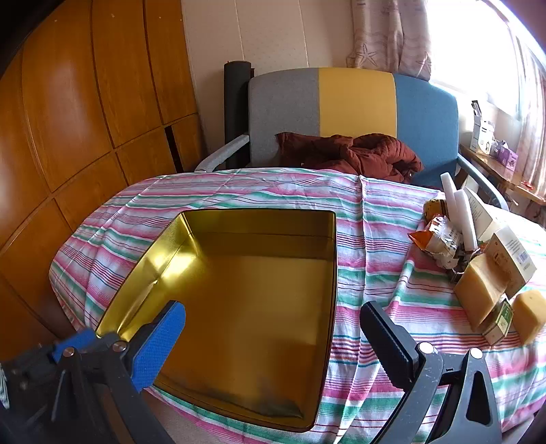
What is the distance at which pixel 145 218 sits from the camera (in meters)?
0.466

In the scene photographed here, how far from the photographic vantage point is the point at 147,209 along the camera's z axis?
1.651ft

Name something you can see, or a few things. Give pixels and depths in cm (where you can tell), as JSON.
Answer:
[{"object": "crumpled snack packet", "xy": [437, 239], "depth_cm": 22.7}, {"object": "gold tin container", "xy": [259, 294], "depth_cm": 26.7}, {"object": "cluttered window shelf", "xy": [495, 150]}, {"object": "armchair", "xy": [355, 102], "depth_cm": 75.9}, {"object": "rust-red jacket", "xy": [358, 154], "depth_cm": 60.4}, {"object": "striped tablecloth", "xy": [375, 246], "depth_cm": 30.0}]

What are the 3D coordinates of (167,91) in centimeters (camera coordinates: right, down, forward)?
(-62.5, -88.7, 90.8)

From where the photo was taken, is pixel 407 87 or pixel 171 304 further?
pixel 407 87

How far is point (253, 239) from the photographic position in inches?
13.51

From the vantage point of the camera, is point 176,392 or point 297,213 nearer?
point 176,392

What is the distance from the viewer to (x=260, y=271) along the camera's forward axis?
0.296 metres

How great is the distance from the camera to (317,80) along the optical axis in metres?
0.769

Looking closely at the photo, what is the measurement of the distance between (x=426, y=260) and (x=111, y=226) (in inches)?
27.90

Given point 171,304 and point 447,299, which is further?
point 447,299

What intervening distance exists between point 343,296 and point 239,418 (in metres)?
0.187

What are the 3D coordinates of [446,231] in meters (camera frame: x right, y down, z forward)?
(0.258, -0.013, 0.230)

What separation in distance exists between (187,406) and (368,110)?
110.9cm

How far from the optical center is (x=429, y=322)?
0.188 meters

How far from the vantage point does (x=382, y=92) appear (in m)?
0.687

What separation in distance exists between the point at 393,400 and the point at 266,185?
1.532ft

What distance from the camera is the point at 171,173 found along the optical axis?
3.734ft
